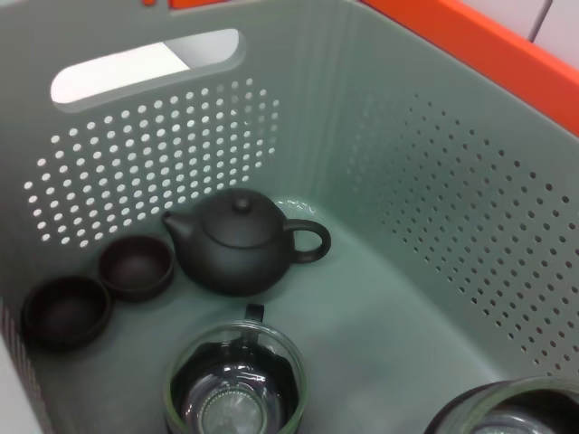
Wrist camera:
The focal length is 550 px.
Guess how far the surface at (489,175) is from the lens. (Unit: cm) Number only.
28.9
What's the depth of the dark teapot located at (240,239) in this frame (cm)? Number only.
32.6
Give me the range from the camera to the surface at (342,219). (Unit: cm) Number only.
40.5
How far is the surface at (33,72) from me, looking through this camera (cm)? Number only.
25.7
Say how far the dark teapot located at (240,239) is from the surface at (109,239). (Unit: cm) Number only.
8.4
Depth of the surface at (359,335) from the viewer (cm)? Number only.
34.7
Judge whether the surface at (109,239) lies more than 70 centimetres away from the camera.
no
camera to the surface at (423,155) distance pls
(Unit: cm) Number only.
31.9
